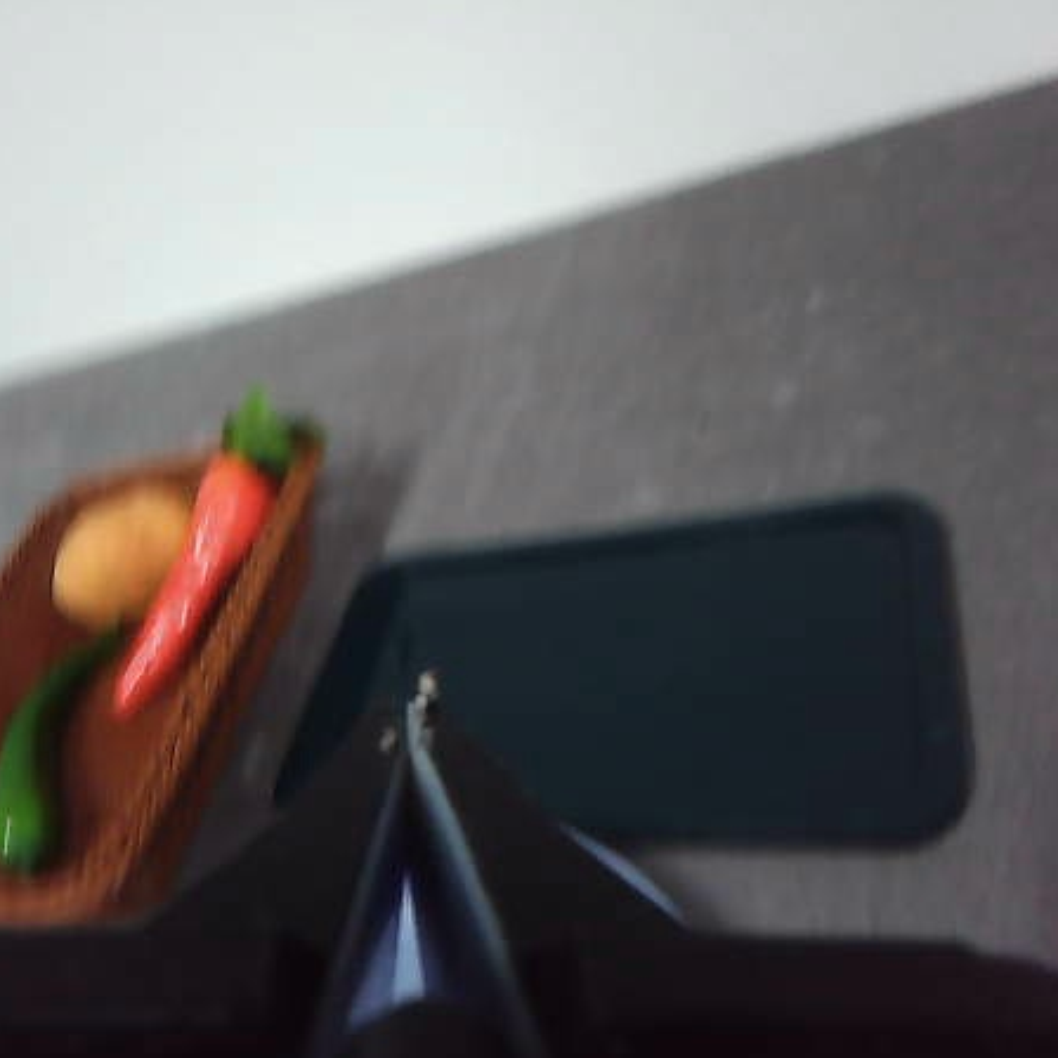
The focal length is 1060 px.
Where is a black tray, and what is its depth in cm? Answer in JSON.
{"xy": [745, 678], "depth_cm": 39.8}
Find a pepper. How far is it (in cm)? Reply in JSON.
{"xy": [24, 785], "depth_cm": 49.2}
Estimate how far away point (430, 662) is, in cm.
47.6
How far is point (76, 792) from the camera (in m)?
0.51
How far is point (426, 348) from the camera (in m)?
0.70
